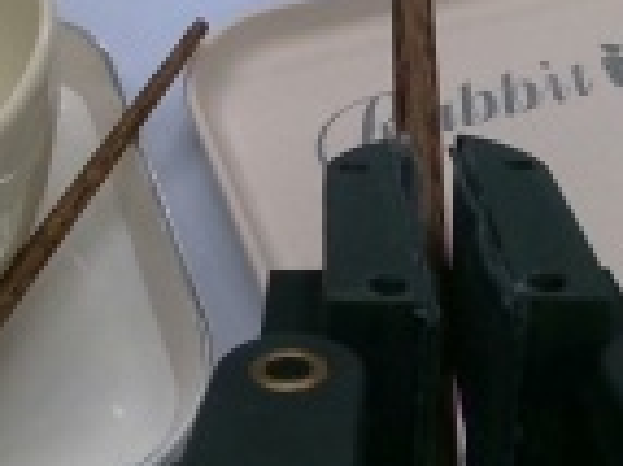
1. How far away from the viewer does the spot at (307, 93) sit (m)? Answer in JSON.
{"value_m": 0.27}
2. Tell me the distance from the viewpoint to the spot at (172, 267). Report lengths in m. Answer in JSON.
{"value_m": 0.21}
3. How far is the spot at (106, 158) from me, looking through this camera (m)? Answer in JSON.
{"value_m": 0.22}
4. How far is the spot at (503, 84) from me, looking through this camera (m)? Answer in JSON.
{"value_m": 0.27}
